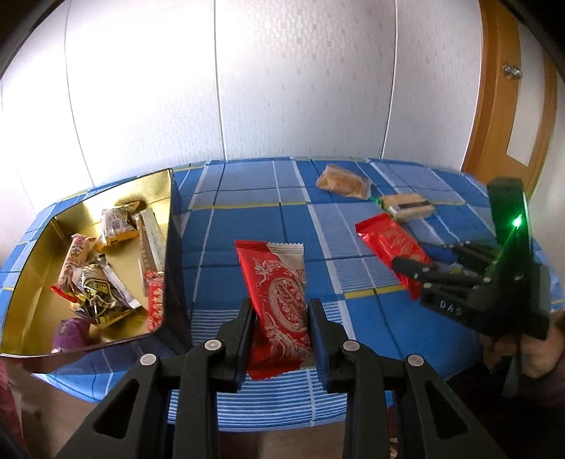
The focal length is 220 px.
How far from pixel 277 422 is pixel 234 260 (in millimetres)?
159

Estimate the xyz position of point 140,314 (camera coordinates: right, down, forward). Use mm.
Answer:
(-136, 66, 169)

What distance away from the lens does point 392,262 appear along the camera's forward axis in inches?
8.09

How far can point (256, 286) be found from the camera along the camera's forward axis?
10.9 centimetres

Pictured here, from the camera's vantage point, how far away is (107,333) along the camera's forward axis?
15.0 cm

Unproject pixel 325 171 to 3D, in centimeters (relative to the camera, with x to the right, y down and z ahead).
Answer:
(7.2, -12.0, 32.6)

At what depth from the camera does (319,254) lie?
8.97 inches

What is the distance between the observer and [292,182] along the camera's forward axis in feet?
1.13

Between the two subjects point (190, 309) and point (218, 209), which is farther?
point (218, 209)

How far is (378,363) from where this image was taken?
63mm

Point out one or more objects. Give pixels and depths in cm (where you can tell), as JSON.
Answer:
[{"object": "blue checked cloth", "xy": [247, 226], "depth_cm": 26.1}, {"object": "red-and-white packet", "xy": [279, 296], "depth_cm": 10.9}, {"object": "wooden door", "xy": [512, 106]}, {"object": "gold-lined tin", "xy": [39, 332]}]

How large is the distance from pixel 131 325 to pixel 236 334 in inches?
6.05

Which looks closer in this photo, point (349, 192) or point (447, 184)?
point (349, 192)

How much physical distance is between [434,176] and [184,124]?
576mm

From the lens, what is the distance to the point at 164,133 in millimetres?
378

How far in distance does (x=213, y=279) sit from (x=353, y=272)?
0.458 ft

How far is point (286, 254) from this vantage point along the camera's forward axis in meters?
0.14

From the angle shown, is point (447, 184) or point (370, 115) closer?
point (447, 184)
